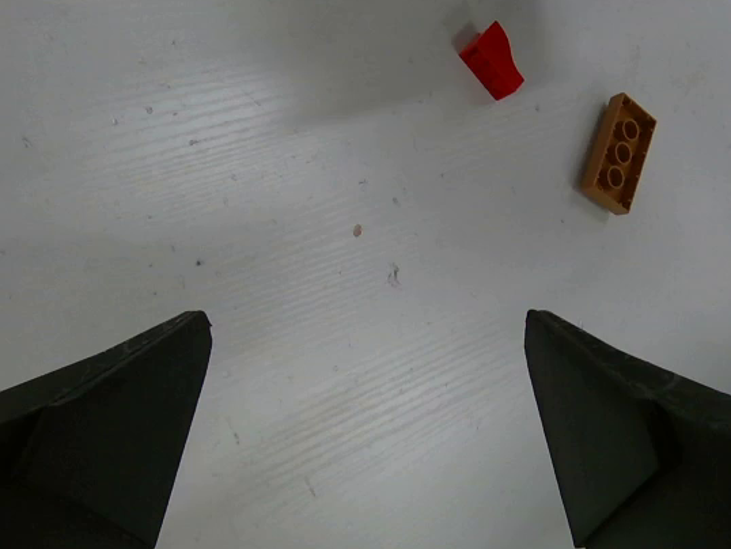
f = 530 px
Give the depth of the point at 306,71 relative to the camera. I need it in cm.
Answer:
23.5 cm.
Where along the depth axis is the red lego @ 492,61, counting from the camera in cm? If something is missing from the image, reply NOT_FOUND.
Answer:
25.8 cm.
